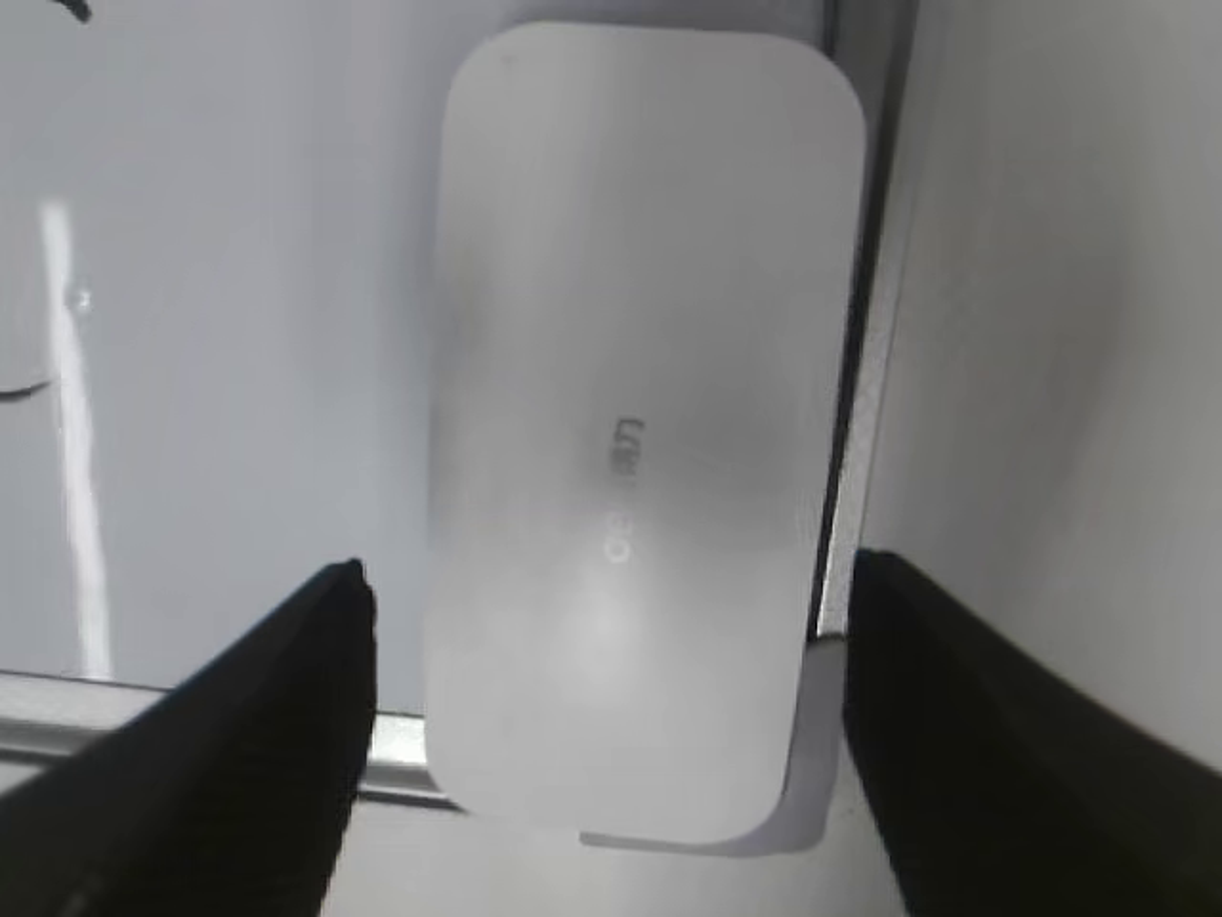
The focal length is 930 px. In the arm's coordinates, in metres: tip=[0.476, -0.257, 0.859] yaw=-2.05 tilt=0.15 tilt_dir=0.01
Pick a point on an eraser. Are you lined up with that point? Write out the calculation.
Eraser: at (640, 423)
Where the gripper would land: (616, 525)
Offset right in the picture ~ 0.004 m
Offset up in the picture ~ 0.017 m
Picture right, in the arm's axes = (cos(yaw), sin(yaw)) = (cos(-2.05), sin(-2.05)) = (-0.461, -0.887)
Picture up, in the arm's axes = (-sin(yaw), cos(yaw)) = (0.887, -0.461)
Move = offset right * picture right + offset up * picture up = 0.004 * (-0.461, -0.887) + 0.017 * (0.887, -0.461) = (0.013, -0.011) m
New position = tip + move = (0.476, -0.257) + (0.013, -0.011) = (0.489, -0.268) m
Length of the move = sqrt(0.013**2 + (-0.011)**2) = 0.017 m
Lined up (within 0.02 m)? 0.017 < 0.02, so yes
